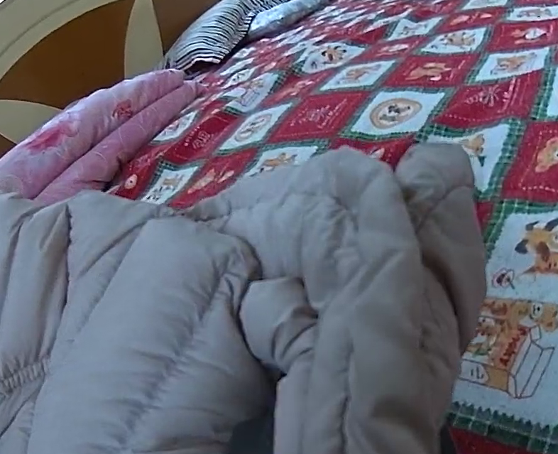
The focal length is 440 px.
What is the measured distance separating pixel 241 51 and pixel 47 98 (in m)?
0.58

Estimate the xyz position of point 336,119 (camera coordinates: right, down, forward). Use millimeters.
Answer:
(59, -115, 453)

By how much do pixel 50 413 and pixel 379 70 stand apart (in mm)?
498

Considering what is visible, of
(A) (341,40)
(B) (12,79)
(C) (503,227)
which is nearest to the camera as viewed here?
(C) (503,227)

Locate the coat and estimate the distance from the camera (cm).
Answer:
[180, 290], 14.8 cm

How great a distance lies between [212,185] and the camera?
0.49 metres

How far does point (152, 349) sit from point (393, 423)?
92 mm

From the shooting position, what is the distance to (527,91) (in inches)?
12.64

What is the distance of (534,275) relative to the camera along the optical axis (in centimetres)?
19.4

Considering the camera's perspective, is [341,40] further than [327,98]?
Yes

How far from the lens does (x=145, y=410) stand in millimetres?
126

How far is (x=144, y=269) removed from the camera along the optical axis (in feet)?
0.54

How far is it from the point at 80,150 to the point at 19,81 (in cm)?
59.5

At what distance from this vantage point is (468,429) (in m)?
0.15

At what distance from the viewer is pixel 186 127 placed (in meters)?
0.74

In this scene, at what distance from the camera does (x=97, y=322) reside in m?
0.16

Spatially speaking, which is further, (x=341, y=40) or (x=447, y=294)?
(x=341, y=40)

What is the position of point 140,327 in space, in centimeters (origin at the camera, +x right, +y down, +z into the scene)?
(-4.9, 3.4, 14.5)
